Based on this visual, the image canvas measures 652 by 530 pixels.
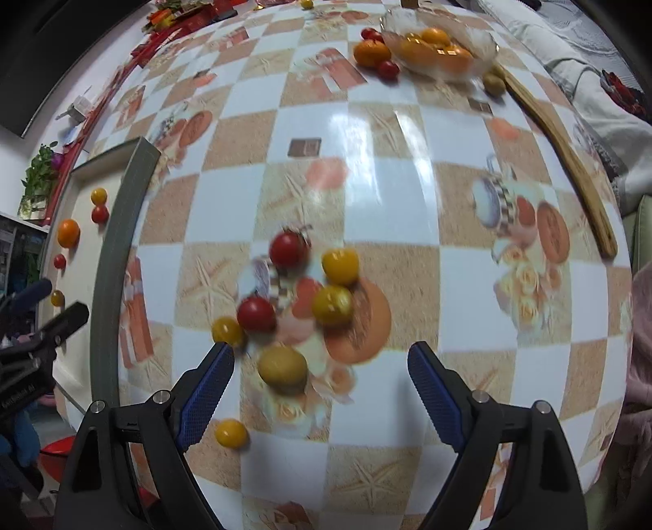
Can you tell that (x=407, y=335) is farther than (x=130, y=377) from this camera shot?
No

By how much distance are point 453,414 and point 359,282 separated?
0.099 meters

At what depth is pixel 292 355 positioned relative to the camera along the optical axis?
0.134m

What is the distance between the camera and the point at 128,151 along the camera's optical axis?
0.196 meters

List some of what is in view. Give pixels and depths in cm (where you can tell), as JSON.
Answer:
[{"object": "longan", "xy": [281, 364], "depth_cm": 13.0}, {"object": "wooden stick", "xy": [564, 150]}]

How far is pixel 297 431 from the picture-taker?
142mm

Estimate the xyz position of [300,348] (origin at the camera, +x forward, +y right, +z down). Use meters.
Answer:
(0.151, -0.012, 0.044)

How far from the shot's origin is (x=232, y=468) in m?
0.143

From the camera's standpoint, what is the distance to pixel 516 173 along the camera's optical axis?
0.144m

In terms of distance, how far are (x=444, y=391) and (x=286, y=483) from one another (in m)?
0.142

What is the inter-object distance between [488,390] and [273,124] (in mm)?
263

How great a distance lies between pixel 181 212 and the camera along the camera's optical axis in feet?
0.610

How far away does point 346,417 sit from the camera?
5.48 inches

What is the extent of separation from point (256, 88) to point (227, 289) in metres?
0.209

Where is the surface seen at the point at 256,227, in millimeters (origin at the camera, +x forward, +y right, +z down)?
(170, -45, -36)

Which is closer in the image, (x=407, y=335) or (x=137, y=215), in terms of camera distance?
(x=407, y=335)

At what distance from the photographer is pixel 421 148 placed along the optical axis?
0.524ft

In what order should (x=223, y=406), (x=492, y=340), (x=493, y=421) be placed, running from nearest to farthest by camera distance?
(x=493, y=421), (x=492, y=340), (x=223, y=406)
